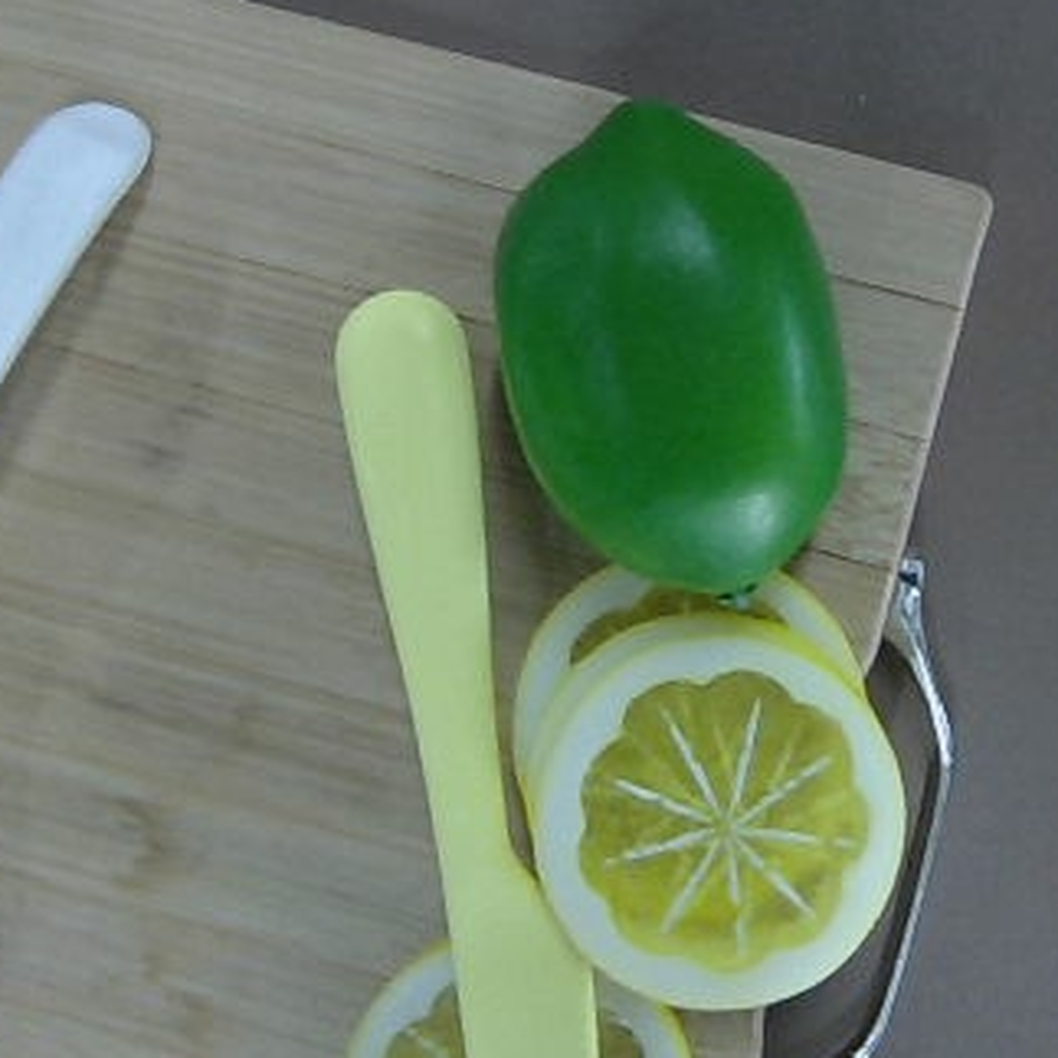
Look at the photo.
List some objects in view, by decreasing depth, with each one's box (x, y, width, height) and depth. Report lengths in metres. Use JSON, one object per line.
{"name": "lemon slice", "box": [511, 567, 350, 209], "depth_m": 0.236}
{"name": "lemon slice", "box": [524, 613, 380, 396], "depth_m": 0.228}

